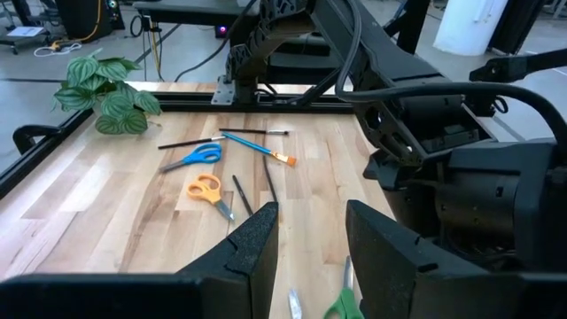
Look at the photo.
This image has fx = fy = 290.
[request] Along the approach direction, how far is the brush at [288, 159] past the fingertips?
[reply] ~42.3 cm
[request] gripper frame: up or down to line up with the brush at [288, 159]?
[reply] down
